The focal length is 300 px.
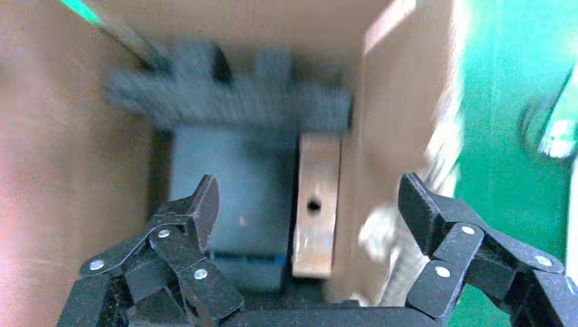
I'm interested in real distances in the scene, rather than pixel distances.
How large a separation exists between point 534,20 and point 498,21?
0.04 m

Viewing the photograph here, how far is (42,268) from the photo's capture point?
0.846 ft

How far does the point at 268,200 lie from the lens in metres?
0.41

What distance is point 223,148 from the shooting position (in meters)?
0.41

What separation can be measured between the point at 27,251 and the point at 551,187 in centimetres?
58.5

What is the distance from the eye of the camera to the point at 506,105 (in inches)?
14.98

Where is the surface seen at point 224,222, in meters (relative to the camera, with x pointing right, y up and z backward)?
(-0.092, -0.077, -0.413)

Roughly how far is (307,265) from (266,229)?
74mm

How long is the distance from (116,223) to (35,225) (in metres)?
0.10

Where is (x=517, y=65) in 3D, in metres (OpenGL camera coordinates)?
(0.290, 0.130, -0.377)

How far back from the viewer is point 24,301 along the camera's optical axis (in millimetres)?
243

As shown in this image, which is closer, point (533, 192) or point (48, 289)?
point (48, 289)

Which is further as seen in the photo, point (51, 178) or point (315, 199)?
point (315, 199)

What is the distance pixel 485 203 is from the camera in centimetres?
38.9

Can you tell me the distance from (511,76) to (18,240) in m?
0.55

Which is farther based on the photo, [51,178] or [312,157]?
[312,157]

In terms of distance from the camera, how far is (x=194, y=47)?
0.31 m

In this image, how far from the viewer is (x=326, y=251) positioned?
40.2 cm

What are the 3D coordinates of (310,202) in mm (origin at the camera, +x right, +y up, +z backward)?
(26, -48, -401)

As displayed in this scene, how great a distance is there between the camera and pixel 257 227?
41.4cm
